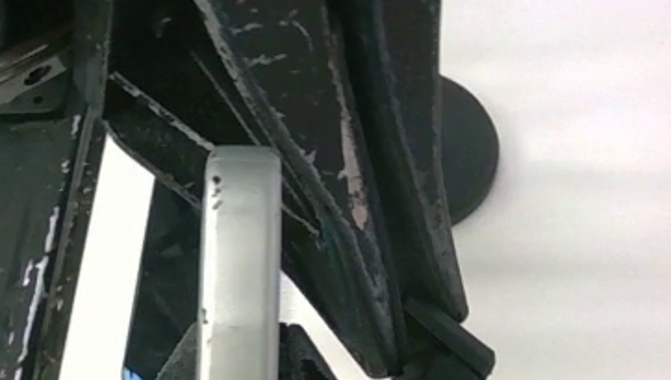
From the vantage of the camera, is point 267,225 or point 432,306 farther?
point 432,306

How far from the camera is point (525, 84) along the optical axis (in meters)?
0.490

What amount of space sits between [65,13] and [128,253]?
0.292 metres

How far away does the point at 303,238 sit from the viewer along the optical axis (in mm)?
156

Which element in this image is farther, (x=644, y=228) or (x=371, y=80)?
(x=644, y=228)

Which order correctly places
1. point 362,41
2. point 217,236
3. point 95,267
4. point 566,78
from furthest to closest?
point 566,78 → point 95,267 → point 362,41 → point 217,236

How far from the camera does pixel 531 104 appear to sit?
1.578 feet

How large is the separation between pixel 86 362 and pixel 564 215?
259 mm

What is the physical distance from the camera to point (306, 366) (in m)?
0.115

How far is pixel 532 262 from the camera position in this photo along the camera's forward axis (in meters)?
0.418

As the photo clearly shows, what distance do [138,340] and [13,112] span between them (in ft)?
0.599

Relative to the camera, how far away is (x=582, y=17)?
1.707 feet

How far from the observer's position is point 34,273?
0.422 metres

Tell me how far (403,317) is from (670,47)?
1.347 ft

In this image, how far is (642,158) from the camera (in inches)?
17.92

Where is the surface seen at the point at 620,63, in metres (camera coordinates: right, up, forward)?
(0.166, 0.073, 0.497)

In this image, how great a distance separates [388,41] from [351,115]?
0.49 inches

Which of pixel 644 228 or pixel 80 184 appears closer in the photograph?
pixel 644 228

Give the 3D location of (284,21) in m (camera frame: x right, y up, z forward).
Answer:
(-0.007, 0.023, 0.111)

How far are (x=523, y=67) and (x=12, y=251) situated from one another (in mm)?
317

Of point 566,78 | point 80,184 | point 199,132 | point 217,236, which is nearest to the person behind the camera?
point 217,236

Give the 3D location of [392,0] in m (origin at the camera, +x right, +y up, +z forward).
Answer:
(0.008, 0.028, 0.122)

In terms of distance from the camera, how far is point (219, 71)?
143 millimetres
